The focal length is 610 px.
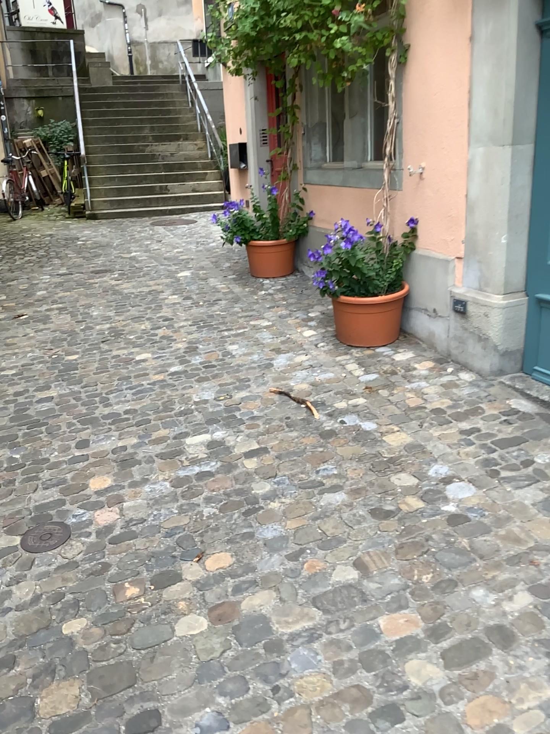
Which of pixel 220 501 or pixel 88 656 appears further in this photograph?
pixel 220 501

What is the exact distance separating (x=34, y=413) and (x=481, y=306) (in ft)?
8.50

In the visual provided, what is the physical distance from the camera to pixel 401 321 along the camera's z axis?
14.0ft

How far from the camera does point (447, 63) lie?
11.2 feet

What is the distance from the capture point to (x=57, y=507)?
257 cm

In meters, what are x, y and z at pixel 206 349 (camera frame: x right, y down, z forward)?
(-0.46, -0.06, 4.14)

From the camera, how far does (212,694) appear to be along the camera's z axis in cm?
171

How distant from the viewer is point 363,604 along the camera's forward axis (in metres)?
1.99

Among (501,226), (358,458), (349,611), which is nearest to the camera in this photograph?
(349,611)

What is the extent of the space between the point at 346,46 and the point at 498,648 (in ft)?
11.6

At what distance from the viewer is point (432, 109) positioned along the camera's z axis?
11.8 ft

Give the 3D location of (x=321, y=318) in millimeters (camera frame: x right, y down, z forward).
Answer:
(356, -307, 4605)

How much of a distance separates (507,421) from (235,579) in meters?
1.65

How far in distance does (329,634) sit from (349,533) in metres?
0.49

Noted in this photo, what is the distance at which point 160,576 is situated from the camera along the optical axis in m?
2.16

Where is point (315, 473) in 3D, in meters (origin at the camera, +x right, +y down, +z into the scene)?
(0.18, 0.51, 2.72)

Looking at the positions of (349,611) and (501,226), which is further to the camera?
(501,226)

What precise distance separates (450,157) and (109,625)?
9.75ft

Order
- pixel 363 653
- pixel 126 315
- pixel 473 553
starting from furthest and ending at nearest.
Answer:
1. pixel 126 315
2. pixel 473 553
3. pixel 363 653

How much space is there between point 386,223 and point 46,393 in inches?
96.7

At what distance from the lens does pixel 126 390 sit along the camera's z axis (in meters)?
3.62

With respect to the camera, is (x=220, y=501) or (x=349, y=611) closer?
(x=349, y=611)

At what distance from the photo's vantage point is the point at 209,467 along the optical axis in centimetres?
281
